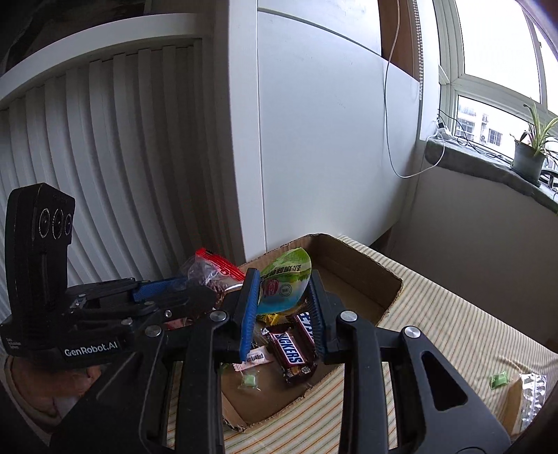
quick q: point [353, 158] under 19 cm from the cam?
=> No.
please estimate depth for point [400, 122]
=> 46.4 cm.
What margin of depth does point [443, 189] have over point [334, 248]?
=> 23.4 cm.
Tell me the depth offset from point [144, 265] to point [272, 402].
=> -17.0 cm.
